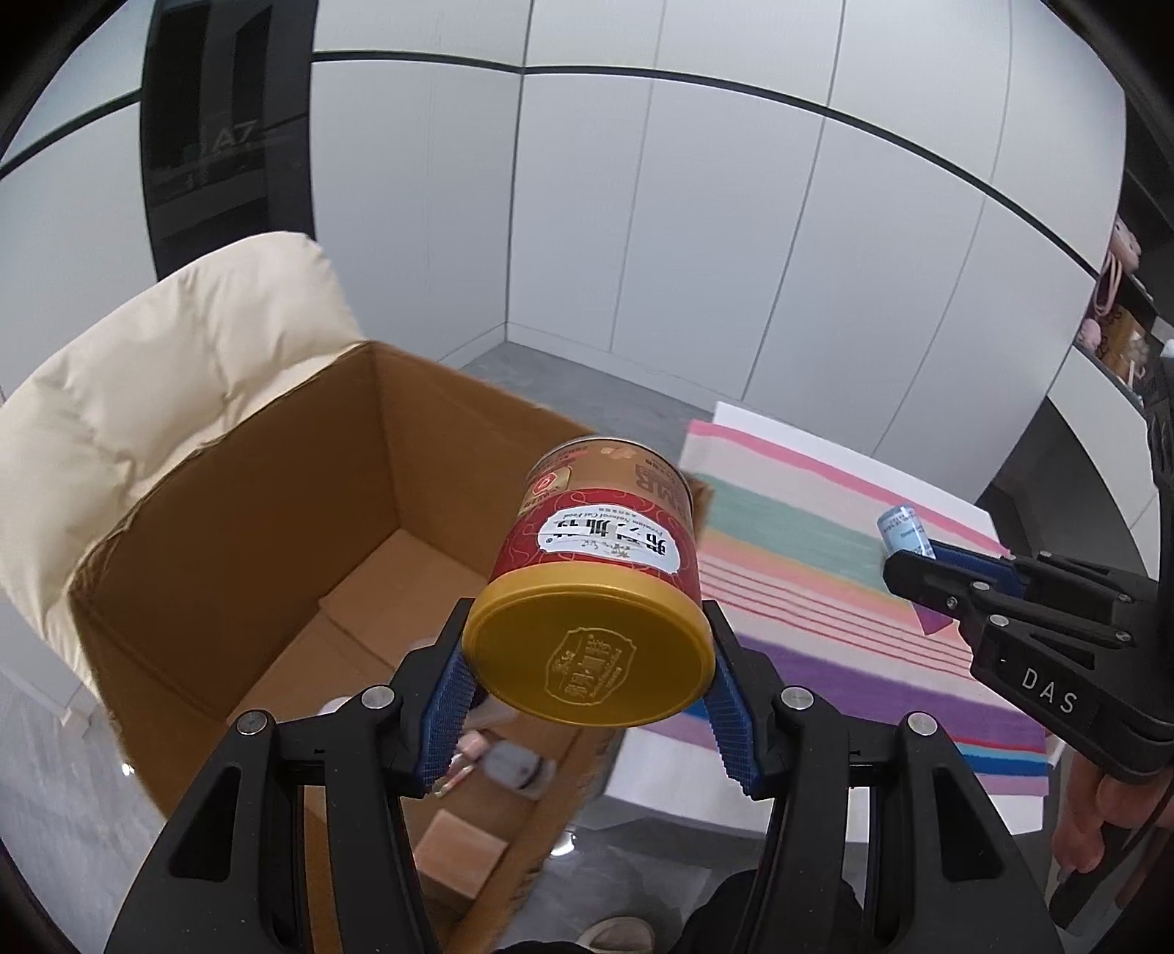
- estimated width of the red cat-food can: 4.9 cm
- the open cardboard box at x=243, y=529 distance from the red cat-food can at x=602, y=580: 29.9 cm
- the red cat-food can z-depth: 8.2 cm
